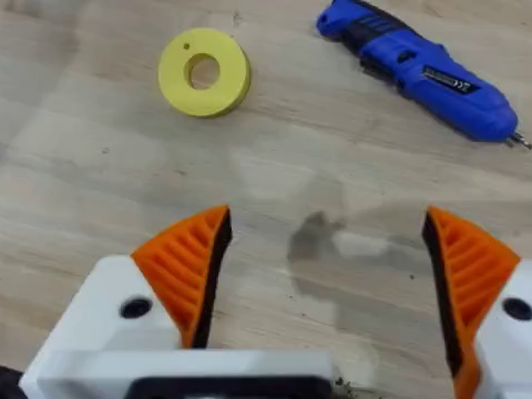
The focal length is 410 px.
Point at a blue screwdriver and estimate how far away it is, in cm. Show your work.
Pixel: (411, 61)
Opposite edges: (414, 100), (446, 50)
Size in the image = √((446 − 414)² + (100 − 50)²) = 59 px
Actual size ≈ 5.2 cm
Distance = focal length × actual size ÷ size in the image = 410 × 5.2 ÷ 59 = 36.1 cm
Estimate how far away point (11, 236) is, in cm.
42.8
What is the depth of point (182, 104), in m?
0.404
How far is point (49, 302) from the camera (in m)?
0.423
